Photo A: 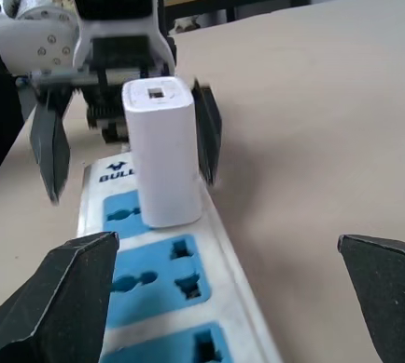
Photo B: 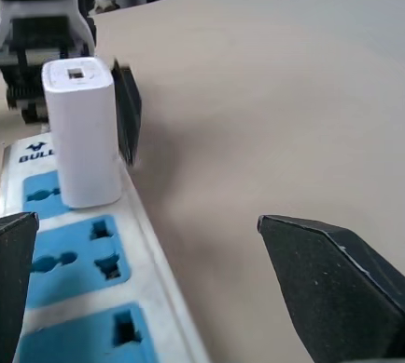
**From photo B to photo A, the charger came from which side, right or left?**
Left

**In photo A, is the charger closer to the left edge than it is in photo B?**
No

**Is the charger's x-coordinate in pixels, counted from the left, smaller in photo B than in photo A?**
Yes

